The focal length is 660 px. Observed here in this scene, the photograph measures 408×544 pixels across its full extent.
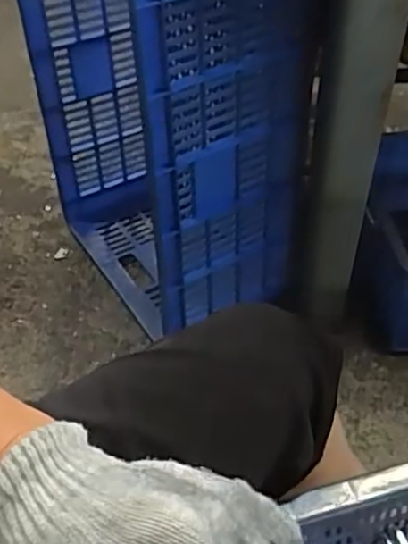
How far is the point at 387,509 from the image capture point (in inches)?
18.07

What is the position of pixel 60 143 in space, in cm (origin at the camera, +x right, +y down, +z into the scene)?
(-25.9, -23.1, 117.0)

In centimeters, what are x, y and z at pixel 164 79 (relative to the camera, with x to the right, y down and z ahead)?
(-4.5, -21.9, 74.3)

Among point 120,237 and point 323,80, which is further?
point 120,237

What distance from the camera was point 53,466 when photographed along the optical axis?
249mm

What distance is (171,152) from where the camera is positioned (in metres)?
0.771

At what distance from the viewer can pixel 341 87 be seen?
2.588 feet

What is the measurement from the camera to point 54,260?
1219 mm

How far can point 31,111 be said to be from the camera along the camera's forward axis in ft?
5.533

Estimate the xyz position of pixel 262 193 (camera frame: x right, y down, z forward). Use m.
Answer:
(0.081, -0.109, 0.912)

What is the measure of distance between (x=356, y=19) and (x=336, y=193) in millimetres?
236

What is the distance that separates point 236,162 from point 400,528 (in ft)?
1.693

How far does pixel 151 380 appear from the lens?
41.2 cm

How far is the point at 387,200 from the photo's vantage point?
129.0cm

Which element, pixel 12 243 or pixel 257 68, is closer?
pixel 257 68

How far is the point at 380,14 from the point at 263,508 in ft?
2.001

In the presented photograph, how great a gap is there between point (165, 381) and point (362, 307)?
24.48 inches

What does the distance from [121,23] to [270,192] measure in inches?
15.49

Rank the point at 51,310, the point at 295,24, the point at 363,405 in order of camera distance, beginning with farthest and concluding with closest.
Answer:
1. the point at 51,310
2. the point at 363,405
3. the point at 295,24

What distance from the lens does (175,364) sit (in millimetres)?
420

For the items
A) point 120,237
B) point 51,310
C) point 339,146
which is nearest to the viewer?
point 339,146

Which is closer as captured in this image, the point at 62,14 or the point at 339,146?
the point at 339,146

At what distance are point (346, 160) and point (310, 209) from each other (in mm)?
99
